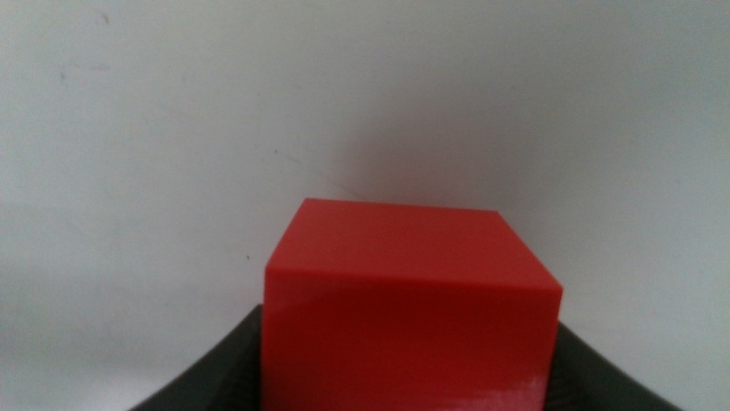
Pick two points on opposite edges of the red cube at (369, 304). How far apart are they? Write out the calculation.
Physical span ≈ 5.2 cm
Endpoints: (264, 304), (559, 304)
Apparent span = 559 − 264 = 295 px
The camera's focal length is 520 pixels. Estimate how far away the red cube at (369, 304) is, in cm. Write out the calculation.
Depth = focal length × physical span ÷ apparent span = 520 × 5.2 ÷ 295 = 9.2 cm
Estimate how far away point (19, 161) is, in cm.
15.1
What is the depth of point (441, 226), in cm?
12.4
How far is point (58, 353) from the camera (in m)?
0.166
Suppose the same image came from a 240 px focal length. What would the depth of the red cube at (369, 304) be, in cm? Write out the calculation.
Depth = focal length × physical span ÷ apparent span = 240 × 5.2 ÷ 295 = 4.2 cm
